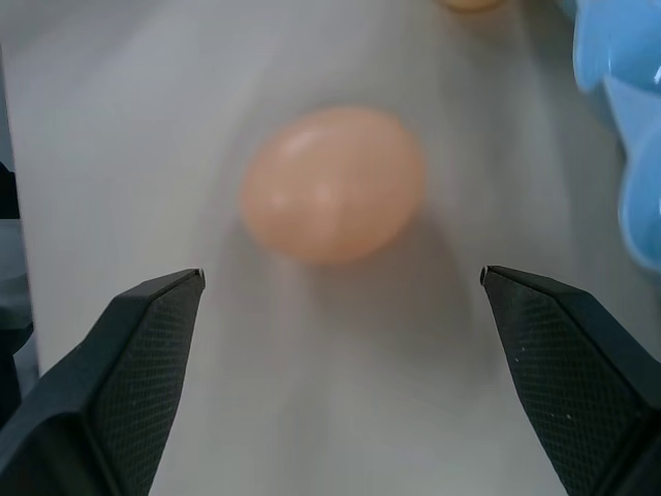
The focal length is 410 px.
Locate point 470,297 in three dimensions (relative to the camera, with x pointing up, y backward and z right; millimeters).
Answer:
(-13, -108, 39)

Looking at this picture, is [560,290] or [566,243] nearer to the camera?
[560,290]

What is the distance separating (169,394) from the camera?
7.7 cm

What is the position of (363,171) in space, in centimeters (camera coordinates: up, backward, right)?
(2.1, -11.4, 1.1)

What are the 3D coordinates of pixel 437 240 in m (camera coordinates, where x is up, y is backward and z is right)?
(0.002, -0.116, 0.032)

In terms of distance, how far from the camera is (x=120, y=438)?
2.35 inches

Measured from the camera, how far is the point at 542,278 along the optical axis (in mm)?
86

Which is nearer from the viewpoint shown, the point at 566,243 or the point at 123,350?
the point at 123,350

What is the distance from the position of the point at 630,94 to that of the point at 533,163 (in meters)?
0.042

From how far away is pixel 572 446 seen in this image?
6.7 centimetres

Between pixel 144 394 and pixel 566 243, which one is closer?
pixel 144 394

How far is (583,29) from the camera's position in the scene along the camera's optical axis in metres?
0.091

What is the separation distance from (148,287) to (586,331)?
0.078 m

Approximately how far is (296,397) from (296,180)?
0.061 meters

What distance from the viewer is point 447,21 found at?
0.150m

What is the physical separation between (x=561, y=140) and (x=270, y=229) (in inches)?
3.66

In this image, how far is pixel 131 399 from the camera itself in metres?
0.063

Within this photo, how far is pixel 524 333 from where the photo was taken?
8.3cm

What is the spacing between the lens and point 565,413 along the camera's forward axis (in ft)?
0.226

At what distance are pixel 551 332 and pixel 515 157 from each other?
0.070 metres

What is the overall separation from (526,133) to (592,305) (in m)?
0.075

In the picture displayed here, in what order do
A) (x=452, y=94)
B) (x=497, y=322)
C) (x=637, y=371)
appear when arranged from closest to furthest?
(x=637, y=371) < (x=497, y=322) < (x=452, y=94)

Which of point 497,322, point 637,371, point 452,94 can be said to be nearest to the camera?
point 637,371
